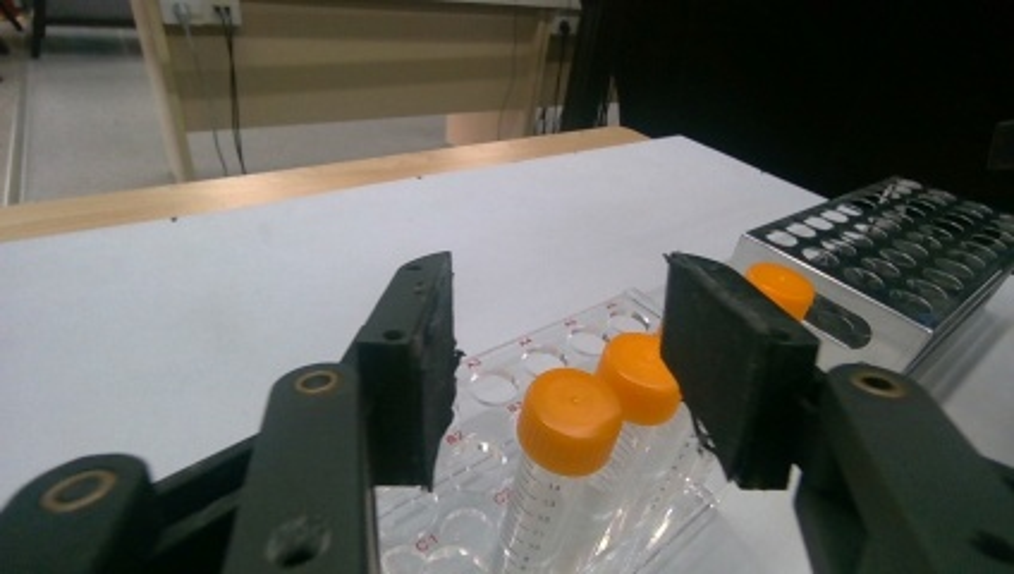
**Question:** If depth is the z coordinate along the optical axis, pointing away from the lens, is the depth of the orange cap at (572, 414) higher than that of the orange-capped tube at (788, 288)?
**Answer:** no

**Question:** If the image were rotated 180 degrees, which side of the orange cap at (572, 414) would the orange-capped tube at (788, 288) be on, right or left?
**Answer:** left

**Question:** From the camera's spot, on which side of the orange-capped tube at (788, 288) should I tell someone to look for the orange cap at (572, 414), left or right?
**Answer:** left

